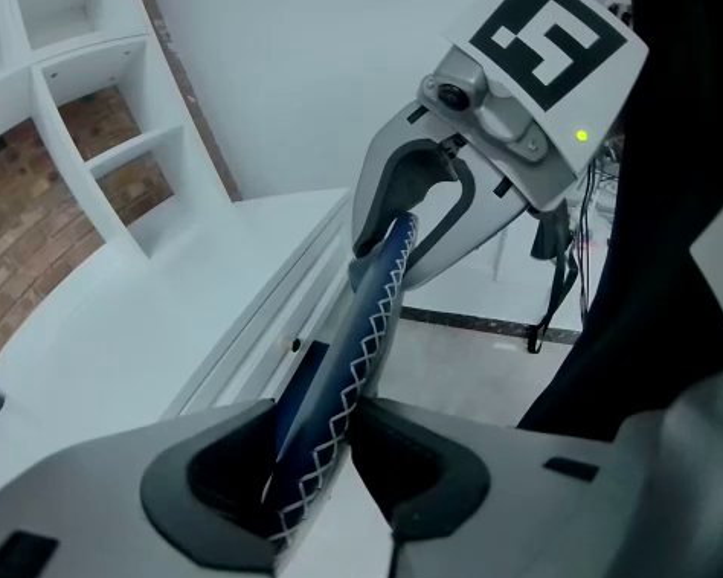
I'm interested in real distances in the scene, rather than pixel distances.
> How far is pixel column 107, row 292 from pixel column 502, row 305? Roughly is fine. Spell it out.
fifty inches
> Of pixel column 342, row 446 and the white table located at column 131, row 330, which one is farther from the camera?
the white table located at column 131, row 330
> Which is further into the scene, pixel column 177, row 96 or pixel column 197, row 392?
pixel column 177, row 96
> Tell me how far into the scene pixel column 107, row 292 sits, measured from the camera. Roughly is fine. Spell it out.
twelve inches
